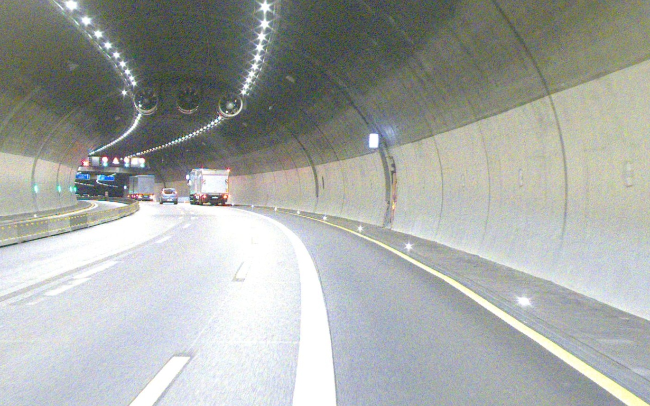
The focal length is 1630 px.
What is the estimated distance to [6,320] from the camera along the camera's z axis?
1842 centimetres

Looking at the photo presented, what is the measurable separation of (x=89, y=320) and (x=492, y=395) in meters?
7.51

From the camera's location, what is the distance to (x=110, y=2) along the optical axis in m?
56.9

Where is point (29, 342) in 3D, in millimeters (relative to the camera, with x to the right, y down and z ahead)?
(-2881, 1352, 15931)

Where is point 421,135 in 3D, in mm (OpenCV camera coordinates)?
(3153, -2190, 52988)

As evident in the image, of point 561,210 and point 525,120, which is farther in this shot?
point 525,120

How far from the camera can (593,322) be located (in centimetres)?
1791

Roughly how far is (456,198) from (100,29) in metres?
21.3

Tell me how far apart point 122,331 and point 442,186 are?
33.2 meters

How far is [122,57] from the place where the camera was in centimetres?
7468

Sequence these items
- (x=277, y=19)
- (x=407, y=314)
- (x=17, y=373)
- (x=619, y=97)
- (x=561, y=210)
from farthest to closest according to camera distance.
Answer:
1. (x=277, y=19)
2. (x=561, y=210)
3. (x=619, y=97)
4. (x=407, y=314)
5. (x=17, y=373)

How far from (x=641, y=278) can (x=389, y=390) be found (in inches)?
347

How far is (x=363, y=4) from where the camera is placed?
4174 centimetres

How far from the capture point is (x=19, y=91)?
216 ft

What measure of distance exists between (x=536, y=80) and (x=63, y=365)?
50.1 feet

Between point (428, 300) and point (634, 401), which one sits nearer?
point (634, 401)

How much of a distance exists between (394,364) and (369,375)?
100cm

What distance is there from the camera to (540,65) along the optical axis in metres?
26.7

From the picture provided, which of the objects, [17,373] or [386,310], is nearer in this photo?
[17,373]

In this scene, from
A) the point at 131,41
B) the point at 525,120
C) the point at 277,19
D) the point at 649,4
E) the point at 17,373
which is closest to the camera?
the point at 17,373

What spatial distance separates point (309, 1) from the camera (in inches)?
1918

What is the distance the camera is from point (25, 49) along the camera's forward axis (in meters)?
58.5

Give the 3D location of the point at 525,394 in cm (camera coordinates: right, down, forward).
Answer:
(150, 143, 1212)
